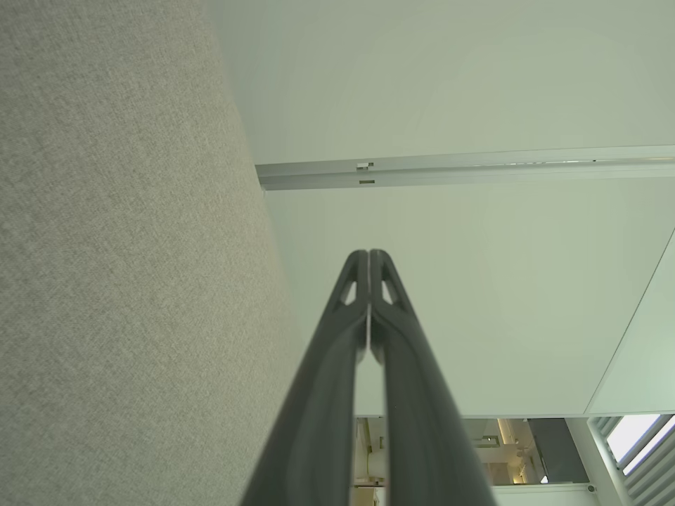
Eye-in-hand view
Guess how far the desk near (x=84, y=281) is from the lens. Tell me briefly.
17.5 centimetres from the camera.
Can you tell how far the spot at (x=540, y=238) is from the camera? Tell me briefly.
Estimated at 72.9 centimetres.
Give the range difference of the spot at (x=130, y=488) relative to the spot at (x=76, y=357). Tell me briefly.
About 3.3 centimetres further away.
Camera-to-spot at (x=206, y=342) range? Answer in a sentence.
It's roughly 28.4 centimetres from the lens.
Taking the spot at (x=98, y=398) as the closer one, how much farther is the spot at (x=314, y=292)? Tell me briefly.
74.9 centimetres more distance.
